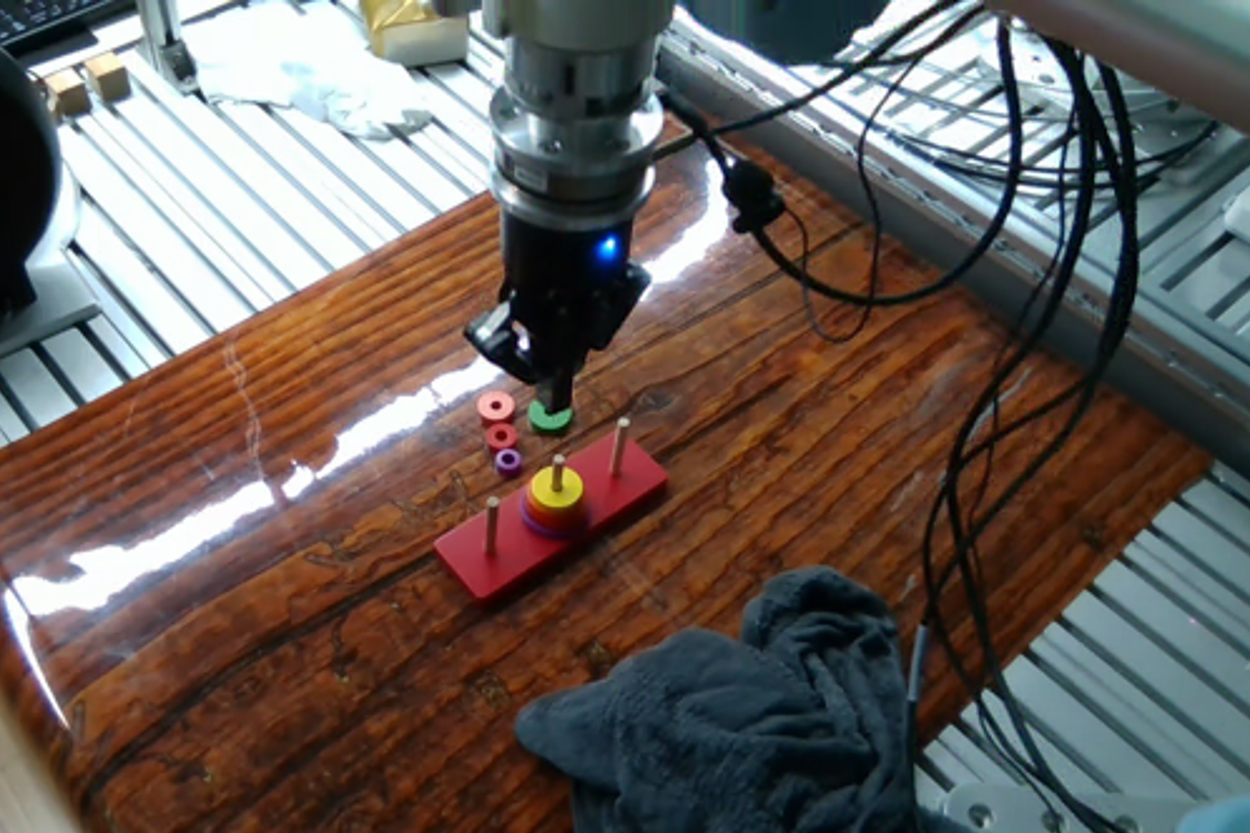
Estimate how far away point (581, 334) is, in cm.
69.5
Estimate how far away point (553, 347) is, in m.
0.686
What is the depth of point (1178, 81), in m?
0.385
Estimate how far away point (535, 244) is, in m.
0.621
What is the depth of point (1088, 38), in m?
0.407
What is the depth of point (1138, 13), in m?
0.383
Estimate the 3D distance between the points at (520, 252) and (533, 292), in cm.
2.9
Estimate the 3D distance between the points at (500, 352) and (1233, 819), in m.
0.437
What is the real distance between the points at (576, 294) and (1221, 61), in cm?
36.2
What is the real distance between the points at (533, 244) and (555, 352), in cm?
8.7
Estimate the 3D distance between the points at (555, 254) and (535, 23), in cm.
12.6
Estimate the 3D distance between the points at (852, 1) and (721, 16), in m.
0.048
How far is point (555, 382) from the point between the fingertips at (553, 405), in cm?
3.3
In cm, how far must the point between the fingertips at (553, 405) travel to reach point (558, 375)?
4.3
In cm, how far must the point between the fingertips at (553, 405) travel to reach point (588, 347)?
5.0
